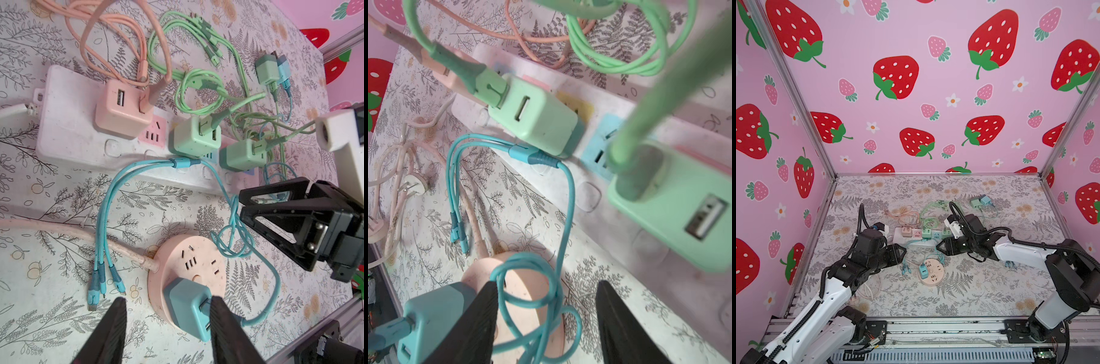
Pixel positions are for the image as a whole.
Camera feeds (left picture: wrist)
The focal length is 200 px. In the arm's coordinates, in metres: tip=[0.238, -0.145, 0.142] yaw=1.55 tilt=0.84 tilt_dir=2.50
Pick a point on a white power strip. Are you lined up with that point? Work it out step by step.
White power strip: at (75, 126)
Spot straight below the gripper: (97, 270)
Gap right in the picture ≈ -0.031 m
Gap up in the picture ≈ 0.119 m
Picture right, in the arm's axes = (cos(yaw), sin(yaw)) = (cos(1.55), sin(1.55)) = (0.021, 1.000)
Picture up, in the arm's axes = (-sin(yaw), cos(yaw)) = (-1.000, 0.021)
Move = gap right · picture right + gap up · picture up = -0.031 · (0.021, 1.000) + 0.119 · (-1.000, 0.021) = (-0.120, -0.029) m
Target = tip + move = (0.238, -0.145) + (-0.120, -0.029) = (0.118, -0.174) m
Distance to move = √((-0.120)² + (-0.029)²) = 0.123 m
Lined up (within 0.02 m)? 0.123 ≥ 0.02, so no
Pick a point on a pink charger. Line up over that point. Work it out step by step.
Pink charger: at (121, 108)
Spot straight below the gripper: (97, 270)
Gap right in the picture ≈ -0.006 m (as if seen from straight overhead; perspective puts the point's pixel right of the landing spot)
Gap up in the picture ≈ 0.120 m
Picture right, in the arm's axes = (cos(yaw), sin(yaw)) = (cos(1.55), sin(1.55)) = (0.021, 1.000)
Picture up, in the arm's axes = (-sin(yaw), cos(yaw)) = (-1.000, 0.021)
Move = gap right · picture right + gap up · picture up = -0.006 · (0.021, 1.000) + 0.120 · (-1.000, 0.021) = (-0.120, -0.003) m
Target = tip + move = (0.238, -0.145) + (-0.120, -0.003) = (0.118, -0.148) m
Distance to move = √((-0.120)² + (-0.003)²) = 0.120 m
Lined up before moving (within 0.02 m)? 0.120 ≥ 0.02, so no
